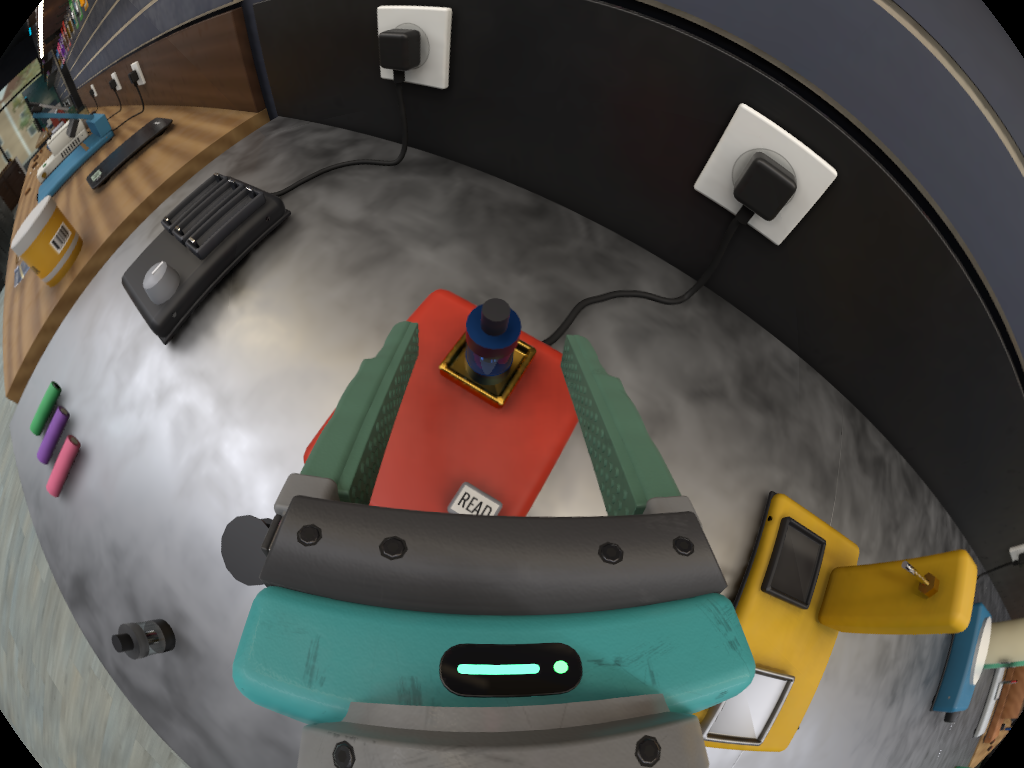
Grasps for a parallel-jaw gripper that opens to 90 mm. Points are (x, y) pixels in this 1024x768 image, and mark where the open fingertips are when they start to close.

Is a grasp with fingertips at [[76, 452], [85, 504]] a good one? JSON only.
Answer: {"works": false, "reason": "finger_hits_object"}

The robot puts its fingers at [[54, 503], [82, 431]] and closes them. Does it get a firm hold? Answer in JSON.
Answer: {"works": true}

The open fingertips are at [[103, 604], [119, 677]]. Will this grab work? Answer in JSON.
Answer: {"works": false, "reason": "misses"}

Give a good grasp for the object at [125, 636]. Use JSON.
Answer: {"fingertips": [[129, 620], [165, 654]]}

